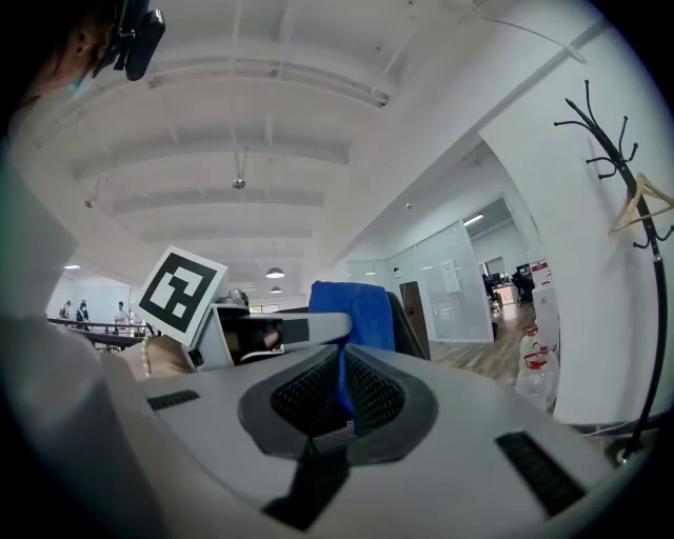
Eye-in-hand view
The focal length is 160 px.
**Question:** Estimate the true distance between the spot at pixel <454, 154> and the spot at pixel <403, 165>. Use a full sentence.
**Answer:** The distance from the spot at pixel <454, 154> to the spot at pixel <403, 165> is 0.53m.

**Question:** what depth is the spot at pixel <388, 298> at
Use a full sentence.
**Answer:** The spot at pixel <388, 298> is at a depth of 0.19m.

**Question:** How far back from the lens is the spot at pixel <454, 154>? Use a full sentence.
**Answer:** Along the camera's viewing axis, the spot at pixel <454, 154> is 1.00m out.

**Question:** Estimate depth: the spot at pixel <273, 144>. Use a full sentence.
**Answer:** The z-distance from the camera to the spot at pixel <273, 144> is 2.05m.

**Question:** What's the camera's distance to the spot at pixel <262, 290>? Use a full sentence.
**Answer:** The spot at pixel <262, 290> has a depth from the camera of 5.70m.

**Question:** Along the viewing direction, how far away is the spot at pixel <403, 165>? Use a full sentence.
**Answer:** Looking through the camera, the spot at pixel <403, 165> is about 1.43m away.

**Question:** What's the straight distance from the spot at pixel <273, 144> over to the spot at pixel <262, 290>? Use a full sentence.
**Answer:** The straight-line distance between the spot at pixel <273, 144> and the spot at pixel <262, 290> is 4.98m.

